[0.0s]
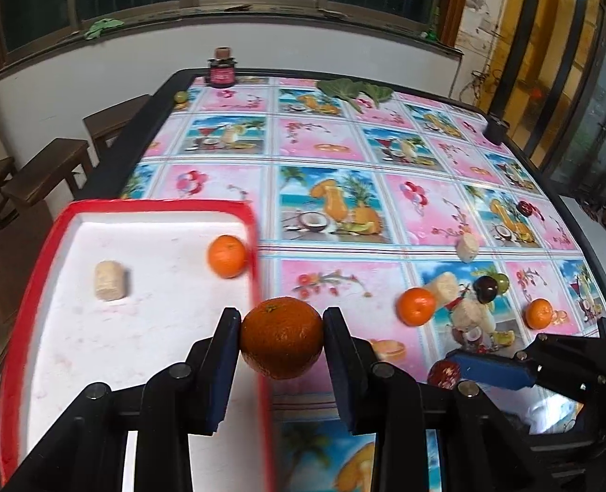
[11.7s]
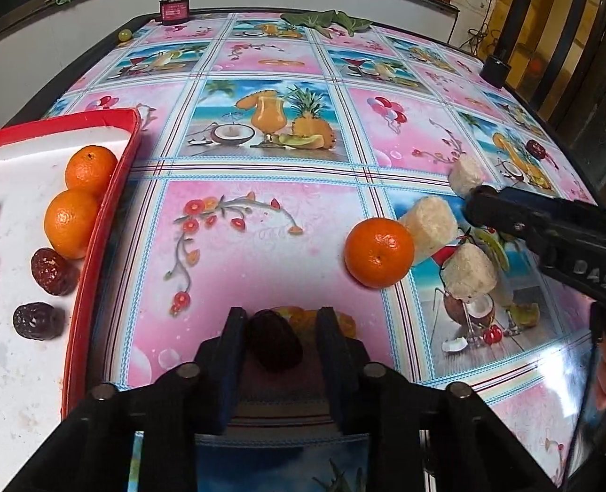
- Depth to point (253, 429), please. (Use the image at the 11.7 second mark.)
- About 10.2 centimetres.
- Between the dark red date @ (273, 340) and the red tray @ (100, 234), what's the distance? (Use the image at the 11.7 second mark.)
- About 9.5 centimetres.
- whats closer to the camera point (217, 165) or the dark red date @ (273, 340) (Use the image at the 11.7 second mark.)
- The dark red date @ (273, 340).
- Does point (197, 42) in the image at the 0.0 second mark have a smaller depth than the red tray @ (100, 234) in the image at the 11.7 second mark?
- No.
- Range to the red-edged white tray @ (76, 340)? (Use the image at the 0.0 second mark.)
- About 17.8 centimetres.
